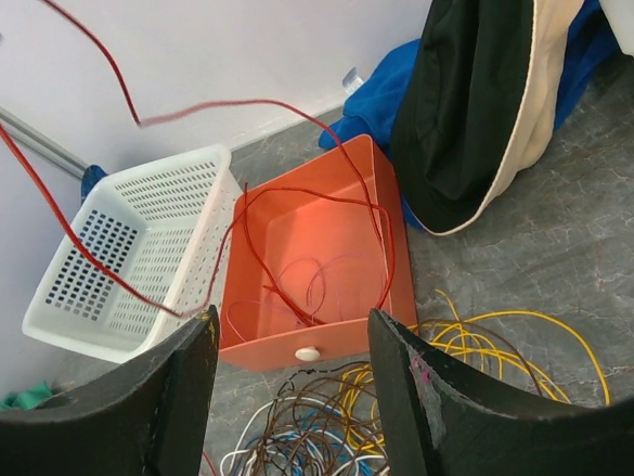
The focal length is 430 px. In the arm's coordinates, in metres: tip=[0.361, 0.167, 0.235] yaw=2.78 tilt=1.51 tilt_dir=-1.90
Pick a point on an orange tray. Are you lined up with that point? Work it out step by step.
Orange tray: pixel (326, 257)
Where the gripper would land if lowered vertically: (477, 441)
Error right in the image ≈ -0.106 m
Error up in the image ≈ 0.201 m
Image right, in the arm's axes = (cos(yaw), sin(yaw)) = (cos(2.78), sin(2.78)) = (-0.935, 0.354)
Image up, in the arm's axes = (-sin(yaw), cos(yaw)) = (-0.354, -0.935)
Move = error right × image right + error up × image up = -0.106 × (-0.935, 0.354) + 0.201 × (-0.354, -0.935) = (0.028, -0.225) m
Goal = tip + move = (0.361, 0.167) + (0.028, -0.225) = (0.389, -0.058) m
Distance to move = √(0.028² + (-0.225)²) = 0.227 m
Lined up (within 0.02 m)? 0.227 ≥ 0.02, so no
